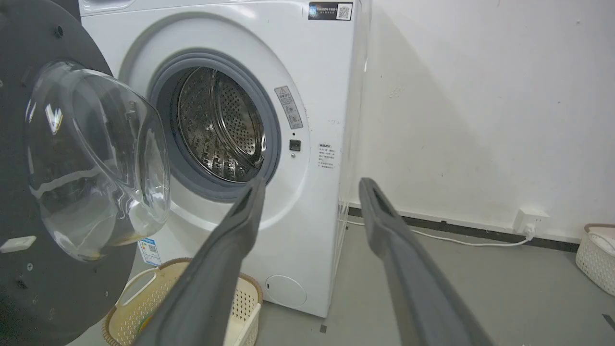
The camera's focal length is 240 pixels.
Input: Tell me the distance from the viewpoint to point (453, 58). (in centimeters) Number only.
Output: 75.8
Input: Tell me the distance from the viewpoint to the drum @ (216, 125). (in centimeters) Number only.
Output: 77.0
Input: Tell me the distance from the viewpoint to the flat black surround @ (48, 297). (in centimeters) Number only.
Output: 23.2
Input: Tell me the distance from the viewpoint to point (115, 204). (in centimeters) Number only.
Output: 30.6
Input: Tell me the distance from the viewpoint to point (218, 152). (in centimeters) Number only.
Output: 78.4
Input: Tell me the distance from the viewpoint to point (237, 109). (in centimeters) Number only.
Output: 80.5
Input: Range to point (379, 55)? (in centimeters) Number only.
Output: 81.6
